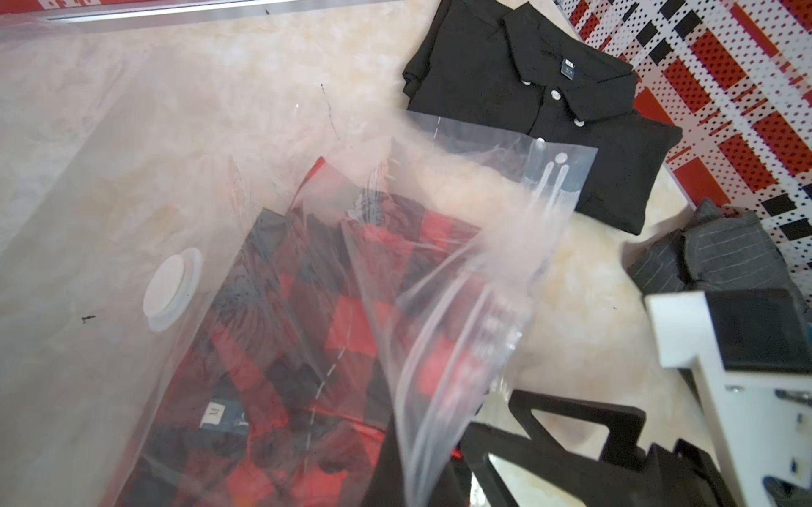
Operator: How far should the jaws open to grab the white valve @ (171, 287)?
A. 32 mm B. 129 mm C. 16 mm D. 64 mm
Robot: A
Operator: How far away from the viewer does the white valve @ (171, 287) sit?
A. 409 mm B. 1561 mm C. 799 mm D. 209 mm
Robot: D
